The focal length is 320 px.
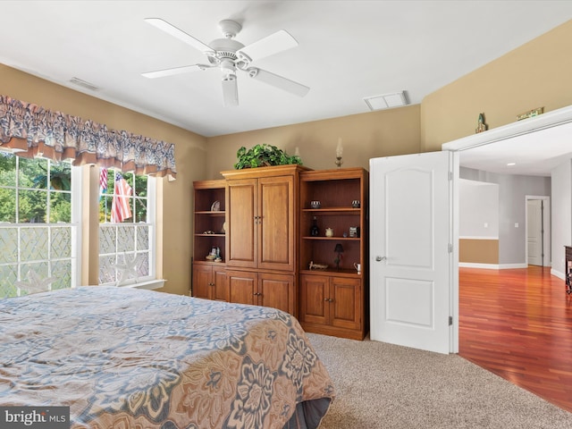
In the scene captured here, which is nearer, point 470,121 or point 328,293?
point 470,121

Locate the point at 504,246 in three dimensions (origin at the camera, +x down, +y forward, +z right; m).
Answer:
(0.82, 8.10, 5.62)

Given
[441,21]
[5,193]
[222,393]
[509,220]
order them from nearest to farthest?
[222,393] → [441,21] → [5,193] → [509,220]

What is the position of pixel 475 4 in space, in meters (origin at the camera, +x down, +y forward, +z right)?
(-1.35, 2.04, 1.22)

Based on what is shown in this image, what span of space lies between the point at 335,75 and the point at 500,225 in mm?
7322

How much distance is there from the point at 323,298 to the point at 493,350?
180 centimetres

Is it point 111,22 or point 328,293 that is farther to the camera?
point 328,293

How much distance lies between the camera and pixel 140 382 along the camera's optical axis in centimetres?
107

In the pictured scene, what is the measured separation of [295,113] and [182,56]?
5.56ft

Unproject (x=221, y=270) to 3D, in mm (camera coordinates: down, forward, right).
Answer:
(790, 4457, -916)

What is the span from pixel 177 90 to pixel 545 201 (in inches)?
380

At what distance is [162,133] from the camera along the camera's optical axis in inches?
169

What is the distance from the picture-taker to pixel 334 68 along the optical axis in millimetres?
2889

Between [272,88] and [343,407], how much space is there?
295 centimetres

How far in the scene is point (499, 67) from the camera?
2703 millimetres

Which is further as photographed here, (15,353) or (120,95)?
(120,95)

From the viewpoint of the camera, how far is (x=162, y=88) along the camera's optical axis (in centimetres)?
331

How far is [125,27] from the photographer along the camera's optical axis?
2270 mm

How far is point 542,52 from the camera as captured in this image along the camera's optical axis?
2.36 meters

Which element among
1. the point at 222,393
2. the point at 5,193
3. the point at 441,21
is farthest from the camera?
the point at 5,193

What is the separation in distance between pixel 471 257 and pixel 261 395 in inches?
338

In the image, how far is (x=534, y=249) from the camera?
28.6 ft

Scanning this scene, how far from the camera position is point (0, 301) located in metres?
2.18
